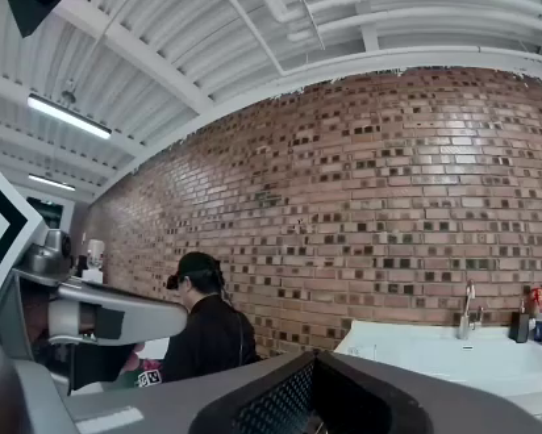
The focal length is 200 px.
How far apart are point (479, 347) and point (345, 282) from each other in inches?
26.39

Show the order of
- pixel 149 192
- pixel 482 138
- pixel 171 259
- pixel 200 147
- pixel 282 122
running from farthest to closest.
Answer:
pixel 149 192 → pixel 200 147 → pixel 171 259 → pixel 282 122 → pixel 482 138

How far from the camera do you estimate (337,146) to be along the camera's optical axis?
3.797ft

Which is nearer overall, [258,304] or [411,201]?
[411,201]

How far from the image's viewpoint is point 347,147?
43.89 inches

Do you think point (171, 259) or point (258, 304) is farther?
point (171, 259)

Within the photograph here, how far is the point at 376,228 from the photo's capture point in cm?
88.0

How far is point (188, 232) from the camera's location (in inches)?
67.06

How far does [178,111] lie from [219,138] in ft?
4.291

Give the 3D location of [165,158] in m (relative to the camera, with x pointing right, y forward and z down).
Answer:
(-1.353, 2.498, -0.765)

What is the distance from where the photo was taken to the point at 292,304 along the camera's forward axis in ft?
3.282

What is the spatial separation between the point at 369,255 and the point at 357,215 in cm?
22.4

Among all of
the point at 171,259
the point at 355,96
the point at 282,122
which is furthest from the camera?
the point at 171,259

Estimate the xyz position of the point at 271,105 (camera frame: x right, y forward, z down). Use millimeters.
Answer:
(-22, 1641, -942)

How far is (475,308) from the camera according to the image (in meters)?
0.506

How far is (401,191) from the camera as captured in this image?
0.864 m

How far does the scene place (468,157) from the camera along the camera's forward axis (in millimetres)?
713

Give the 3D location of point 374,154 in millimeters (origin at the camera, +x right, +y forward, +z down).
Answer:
(559, 1011, -372)

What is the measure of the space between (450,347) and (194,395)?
0.905 meters

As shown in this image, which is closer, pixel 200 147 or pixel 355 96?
pixel 355 96

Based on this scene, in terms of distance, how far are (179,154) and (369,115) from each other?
200.5 cm

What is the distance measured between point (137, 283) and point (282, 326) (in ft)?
6.423

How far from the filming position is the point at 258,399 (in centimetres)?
5.1
